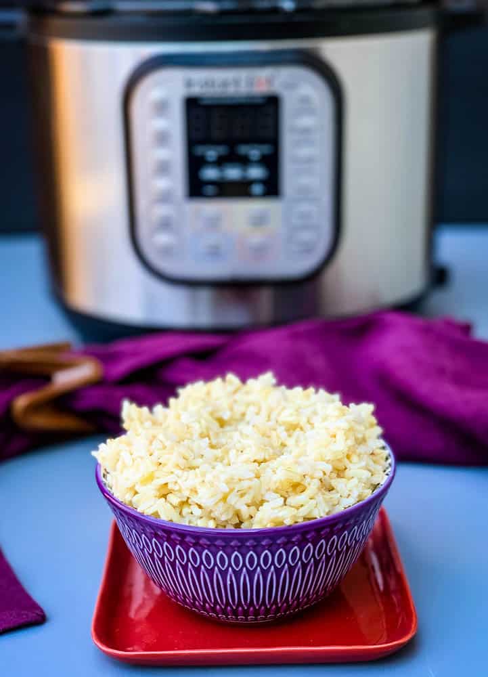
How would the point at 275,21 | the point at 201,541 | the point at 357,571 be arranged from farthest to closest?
the point at 275,21 → the point at 357,571 → the point at 201,541

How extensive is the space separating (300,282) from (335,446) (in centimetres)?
38

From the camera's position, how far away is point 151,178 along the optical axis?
2.60 ft

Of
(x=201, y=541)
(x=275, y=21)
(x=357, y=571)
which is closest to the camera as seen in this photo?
(x=201, y=541)

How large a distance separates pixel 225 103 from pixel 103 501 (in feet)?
1.13

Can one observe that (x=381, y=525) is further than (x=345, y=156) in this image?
No

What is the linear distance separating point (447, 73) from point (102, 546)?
0.87 meters

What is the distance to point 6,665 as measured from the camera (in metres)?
0.46

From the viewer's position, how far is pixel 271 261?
0.81 metres

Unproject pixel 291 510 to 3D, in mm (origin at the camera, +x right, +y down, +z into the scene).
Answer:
(22, 80, 428)

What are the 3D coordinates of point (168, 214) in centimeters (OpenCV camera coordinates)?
(-7, -11, 80)

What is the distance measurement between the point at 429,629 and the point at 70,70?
0.56 meters

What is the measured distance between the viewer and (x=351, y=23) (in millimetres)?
760

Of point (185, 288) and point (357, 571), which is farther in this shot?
point (185, 288)

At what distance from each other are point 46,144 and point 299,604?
0.56 meters

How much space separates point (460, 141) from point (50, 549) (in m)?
0.89

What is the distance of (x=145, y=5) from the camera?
77 centimetres

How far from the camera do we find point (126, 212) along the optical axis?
813 mm

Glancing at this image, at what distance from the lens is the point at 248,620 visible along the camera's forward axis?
47cm

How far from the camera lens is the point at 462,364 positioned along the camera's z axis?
71 centimetres

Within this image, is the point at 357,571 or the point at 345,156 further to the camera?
the point at 345,156

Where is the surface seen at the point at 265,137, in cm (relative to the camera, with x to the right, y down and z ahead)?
(2, -17, 77)

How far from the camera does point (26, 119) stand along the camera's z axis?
1232 mm
